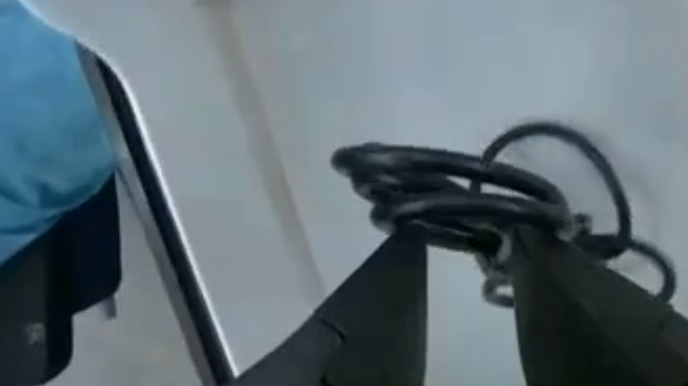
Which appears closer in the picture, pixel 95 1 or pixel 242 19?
pixel 95 1

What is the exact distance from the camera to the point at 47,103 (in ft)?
1.556

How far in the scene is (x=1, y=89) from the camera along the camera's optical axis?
0.473 metres

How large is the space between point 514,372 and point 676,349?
0.520 feet

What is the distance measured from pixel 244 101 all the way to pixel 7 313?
0.483 metres

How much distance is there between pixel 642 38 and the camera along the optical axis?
18.0 centimetres

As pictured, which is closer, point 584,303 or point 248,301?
point 584,303

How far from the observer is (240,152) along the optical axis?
21.3 cm

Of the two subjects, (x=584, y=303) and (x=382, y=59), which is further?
(x=382, y=59)

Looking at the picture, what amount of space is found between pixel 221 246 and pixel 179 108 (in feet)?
0.131

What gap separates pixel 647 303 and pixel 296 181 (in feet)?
0.522

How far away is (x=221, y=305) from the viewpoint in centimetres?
18.9

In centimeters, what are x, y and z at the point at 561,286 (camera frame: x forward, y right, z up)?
(8.2, 2.7, -1.1)

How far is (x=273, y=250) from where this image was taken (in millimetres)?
214

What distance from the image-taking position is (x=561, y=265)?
0.088 meters

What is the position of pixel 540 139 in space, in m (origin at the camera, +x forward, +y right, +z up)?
(0.198, 0.059, 0.016)

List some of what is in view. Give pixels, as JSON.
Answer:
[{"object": "black USB-C cable", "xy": [477, 194]}]

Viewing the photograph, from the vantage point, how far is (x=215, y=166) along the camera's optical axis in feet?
0.659
